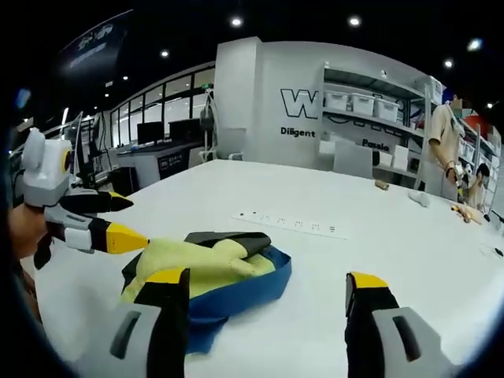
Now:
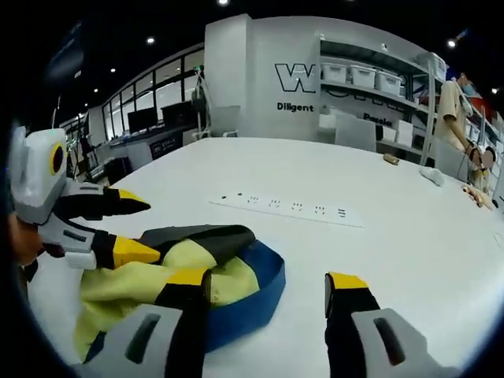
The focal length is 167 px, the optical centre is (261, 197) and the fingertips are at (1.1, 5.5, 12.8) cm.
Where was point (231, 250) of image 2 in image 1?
[257, 247]
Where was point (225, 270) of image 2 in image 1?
[249, 261]
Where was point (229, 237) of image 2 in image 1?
[256, 239]
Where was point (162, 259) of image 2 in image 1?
[211, 248]
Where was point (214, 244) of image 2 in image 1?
[247, 243]
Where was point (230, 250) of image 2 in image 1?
[256, 248]
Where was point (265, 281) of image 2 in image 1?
[279, 266]
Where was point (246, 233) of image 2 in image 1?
[266, 238]
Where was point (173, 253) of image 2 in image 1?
[218, 246]
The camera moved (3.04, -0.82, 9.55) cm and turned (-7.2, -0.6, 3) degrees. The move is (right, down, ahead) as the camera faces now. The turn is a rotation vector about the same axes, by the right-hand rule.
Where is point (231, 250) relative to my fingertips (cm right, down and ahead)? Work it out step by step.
Same point in image 1: (257, 247)
Lens distortion: small
With the camera's turn undone = (257, 247) rotated by (7.2, 0.6, -3) degrees = (261, 225)
Parallax in x = 261 - 231 = 30 px
Pixels from centre = 261 - 261 = 0 px
Depth = (focal length * move right - pixels from centre * move ahead) / parallax = (167 * 3.04 - 0 * 9.55) / 30 = (507.68 - 0) / 30 = 507.68 / 30 = 16.9 cm
Right of the camera: about -3.1 cm
Down from the camera: about 5.6 cm
Offset = (right, down, depth) - fingertips = (-3.1, 5.6, 16.9) - (1.1, 5.5, 12.8) = (-4.2, 0.1, 4.1) cm
Between the fingers? no
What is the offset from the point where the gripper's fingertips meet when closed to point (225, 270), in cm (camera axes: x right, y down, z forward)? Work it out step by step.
Same point in image 1: (249, 261)
Lens distortion: small
With the camera's turn undone = (249, 261) rotated by (7.2, 0.6, -3) degrees = (254, 238)
Parallax in y = 238 - 270 = -32 px
Pixels from centre = 238 - 197 = 41 px
Depth = (focal length * move down - pixels from centre * move ahead) / parallax = (167 * (-0.82) - 41 * 9.55) / (-32) = (-136.94 - 391.55) / (-32) = -528.49 / (-32) = 16.5 cm
Right of the camera: about -3.8 cm
Down from the camera: about 7.9 cm
Offset = (right, down, depth) - fingertips = (-3.8, 7.9, 16.5) - (1.1, 5.5, 12.8) = (-4.9, 2.4, 3.7) cm
Between the fingers? no
